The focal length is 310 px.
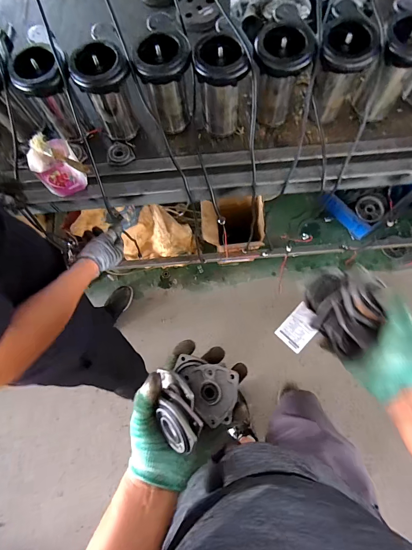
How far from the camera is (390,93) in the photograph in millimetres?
685

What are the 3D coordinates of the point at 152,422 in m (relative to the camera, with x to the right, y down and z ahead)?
(-0.061, 0.168, 0.348)

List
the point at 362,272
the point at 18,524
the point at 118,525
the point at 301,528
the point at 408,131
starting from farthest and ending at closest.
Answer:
the point at 18,524 > the point at 408,131 > the point at 362,272 > the point at 118,525 > the point at 301,528

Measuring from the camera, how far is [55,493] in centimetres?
126.5

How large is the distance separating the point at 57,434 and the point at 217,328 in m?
0.826

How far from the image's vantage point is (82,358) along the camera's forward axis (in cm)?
65.2

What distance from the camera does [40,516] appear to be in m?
1.234

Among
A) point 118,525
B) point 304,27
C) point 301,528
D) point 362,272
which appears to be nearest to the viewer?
point 301,528

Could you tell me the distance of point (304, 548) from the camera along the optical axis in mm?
250

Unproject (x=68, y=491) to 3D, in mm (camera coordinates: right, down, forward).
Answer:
(-573, 897, 1273)

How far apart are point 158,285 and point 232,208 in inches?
19.88

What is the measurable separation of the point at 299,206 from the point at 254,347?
0.707 m

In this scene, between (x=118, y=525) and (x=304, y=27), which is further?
(x=304, y=27)

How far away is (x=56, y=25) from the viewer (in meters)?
0.827

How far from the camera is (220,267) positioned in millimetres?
1486

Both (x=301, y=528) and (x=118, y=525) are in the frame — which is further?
(x=118, y=525)

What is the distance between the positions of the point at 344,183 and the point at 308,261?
826 millimetres

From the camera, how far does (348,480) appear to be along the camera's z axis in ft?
1.638

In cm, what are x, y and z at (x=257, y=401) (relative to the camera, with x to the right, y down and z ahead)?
(22.9, 56.2, 136.5)

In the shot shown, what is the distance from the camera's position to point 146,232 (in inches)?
52.63

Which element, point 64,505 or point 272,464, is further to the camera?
point 64,505

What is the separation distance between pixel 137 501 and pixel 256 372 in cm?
110.8

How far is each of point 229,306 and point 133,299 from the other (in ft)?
1.501
